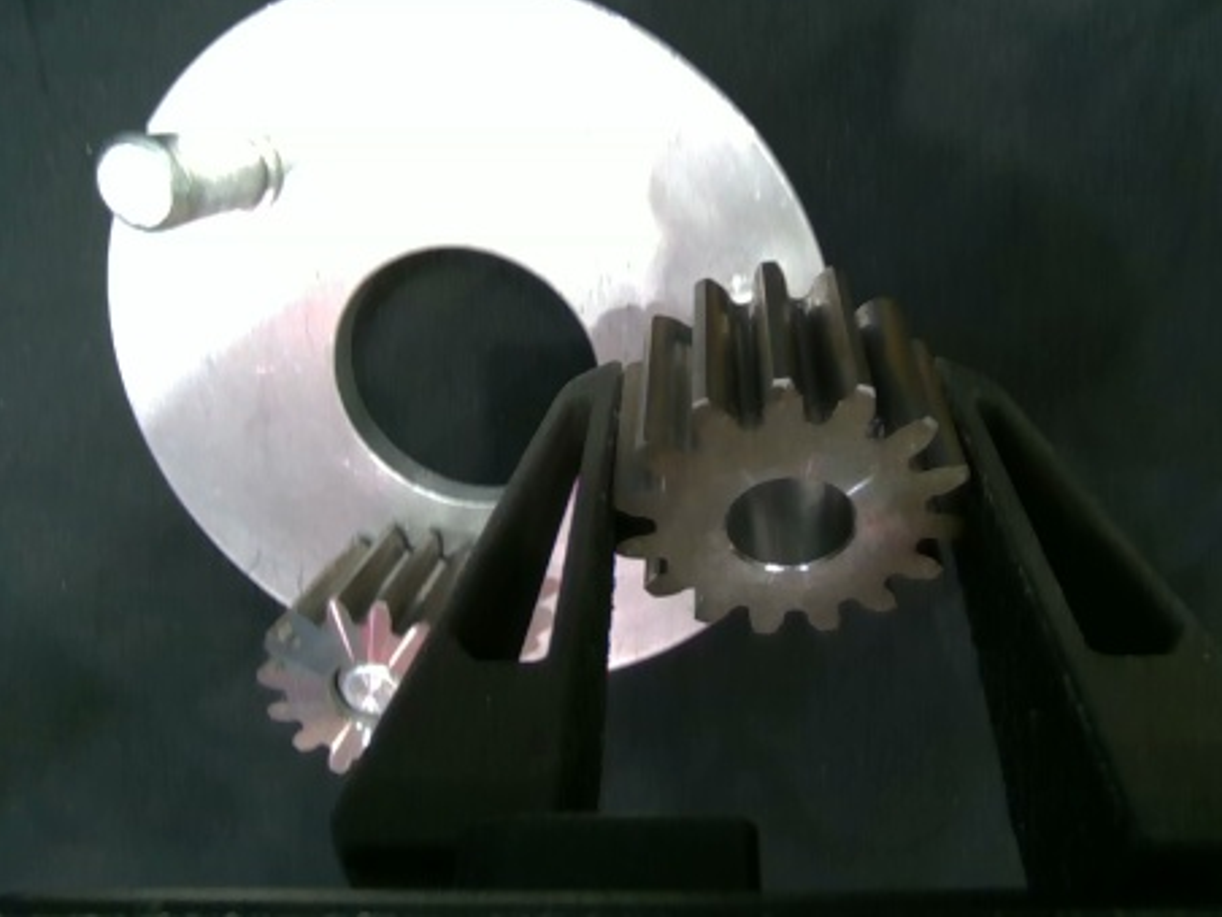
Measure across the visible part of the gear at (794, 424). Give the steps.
Physical size ≈ 4.1 cm
Opposite edges: (783, 622), (802, 298)
Apparent size = √((802 - 783)² + (622 - 298)²) = 325 px
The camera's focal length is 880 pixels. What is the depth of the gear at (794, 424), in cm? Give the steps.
Distance from the camera = focal length × physical size / apparent size = 880 × 4.1 / 325 = 11.1 cm
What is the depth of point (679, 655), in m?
0.193
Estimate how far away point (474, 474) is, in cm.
18.1
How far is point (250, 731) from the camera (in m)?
0.212
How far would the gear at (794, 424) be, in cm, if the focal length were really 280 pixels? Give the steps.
Distance from the camera = focal length × physical size / apparent size = 280 × 4.1 / 325 = 3.5 cm
